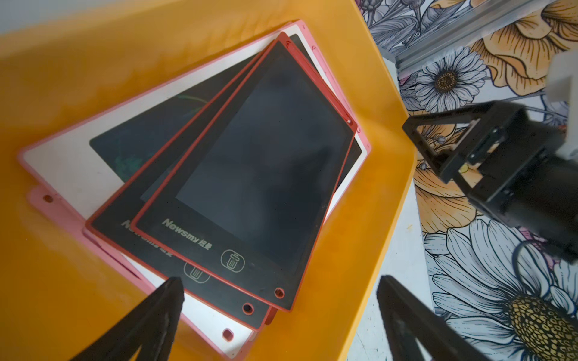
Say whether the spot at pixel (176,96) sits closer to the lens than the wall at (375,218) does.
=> yes
